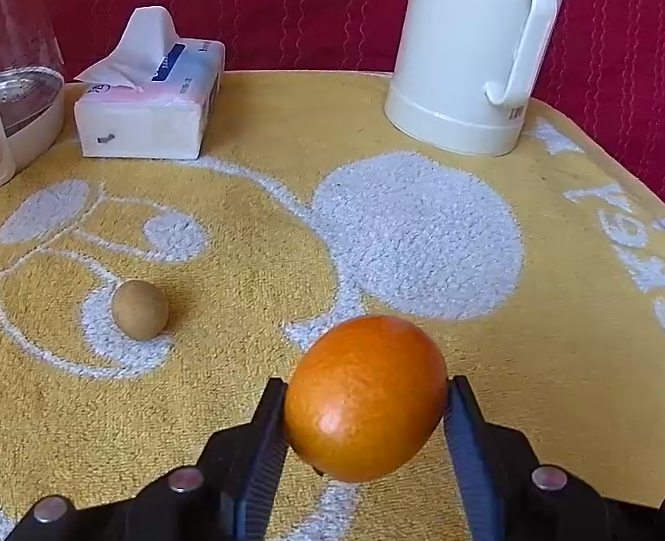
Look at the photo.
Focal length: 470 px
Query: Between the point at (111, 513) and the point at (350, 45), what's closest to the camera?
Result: The point at (111, 513).
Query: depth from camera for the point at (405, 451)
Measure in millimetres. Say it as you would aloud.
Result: One hundred five millimetres.
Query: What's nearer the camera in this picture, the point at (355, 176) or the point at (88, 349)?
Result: The point at (88, 349).
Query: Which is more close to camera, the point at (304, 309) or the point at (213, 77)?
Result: The point at (304, 309).
